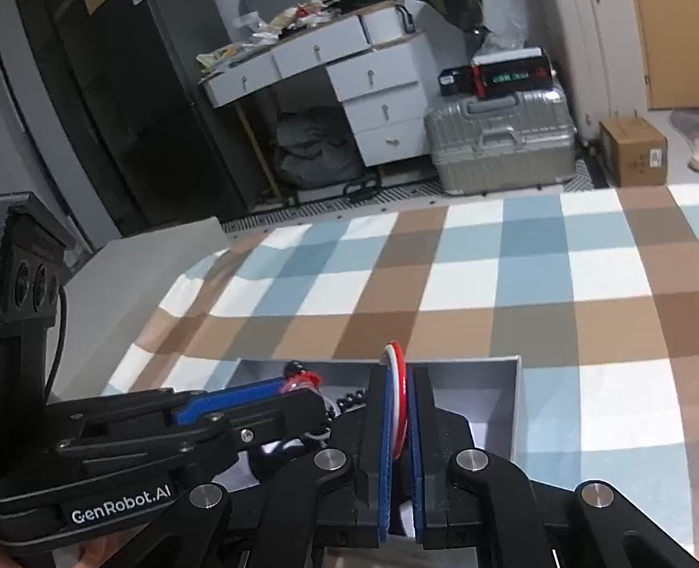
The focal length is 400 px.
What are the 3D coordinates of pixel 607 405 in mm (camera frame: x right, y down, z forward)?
(151, 74, 198)

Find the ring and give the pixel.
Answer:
[303, 380]

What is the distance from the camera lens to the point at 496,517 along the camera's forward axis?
2.33 inches

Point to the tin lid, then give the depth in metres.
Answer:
(399, 383), 0.116 metres

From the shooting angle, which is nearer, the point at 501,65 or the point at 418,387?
the point at 418,387

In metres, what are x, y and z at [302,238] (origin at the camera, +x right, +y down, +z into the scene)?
(-0.062, -0.059, 0.525)

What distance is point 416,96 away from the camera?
4.540ft

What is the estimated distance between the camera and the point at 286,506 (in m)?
0.07

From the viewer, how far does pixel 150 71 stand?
1.60 m

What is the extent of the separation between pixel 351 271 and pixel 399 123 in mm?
1239

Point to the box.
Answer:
[509, 396]

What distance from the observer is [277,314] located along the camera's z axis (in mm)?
408

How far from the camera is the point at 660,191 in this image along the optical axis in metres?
0.32

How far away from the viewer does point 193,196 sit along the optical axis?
6.761ft

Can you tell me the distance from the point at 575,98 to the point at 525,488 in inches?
57.00

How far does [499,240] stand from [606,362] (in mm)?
176

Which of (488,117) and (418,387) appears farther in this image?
(488,117)

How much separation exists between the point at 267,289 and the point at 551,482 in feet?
1.16

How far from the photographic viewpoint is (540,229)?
0.35m
